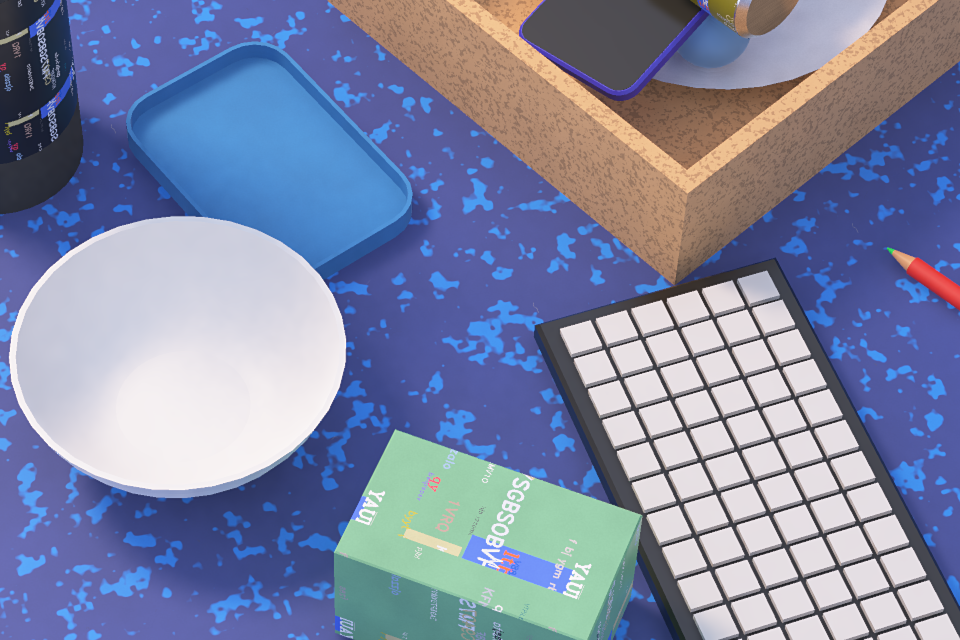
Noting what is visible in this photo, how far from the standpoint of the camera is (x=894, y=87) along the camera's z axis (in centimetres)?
154.2

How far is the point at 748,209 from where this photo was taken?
1501 millimetres

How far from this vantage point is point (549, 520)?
52.08 inches

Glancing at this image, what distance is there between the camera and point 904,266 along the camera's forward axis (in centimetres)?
149.7

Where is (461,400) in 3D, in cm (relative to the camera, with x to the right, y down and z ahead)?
(-0.9, 3.9, 144.7)

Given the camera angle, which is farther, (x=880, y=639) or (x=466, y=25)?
(x=466, y=25)

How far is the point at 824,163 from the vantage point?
153.7cm

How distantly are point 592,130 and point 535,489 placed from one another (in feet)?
0.716

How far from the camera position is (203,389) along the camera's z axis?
144.1 cm

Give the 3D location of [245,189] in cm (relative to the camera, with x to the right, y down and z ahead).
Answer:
(-12.0, -6.7, 151.6)

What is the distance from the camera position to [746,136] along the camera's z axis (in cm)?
145.4

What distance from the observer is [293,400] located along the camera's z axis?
1.426 meters

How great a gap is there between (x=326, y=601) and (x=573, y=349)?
0.179 m

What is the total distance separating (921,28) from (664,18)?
0.132 meters

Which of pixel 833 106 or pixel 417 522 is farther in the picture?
pixel 833 106

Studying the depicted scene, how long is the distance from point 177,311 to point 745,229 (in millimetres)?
294

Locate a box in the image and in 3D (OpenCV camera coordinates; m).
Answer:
(479, 554), at (0.000, 0.104, 1.311)
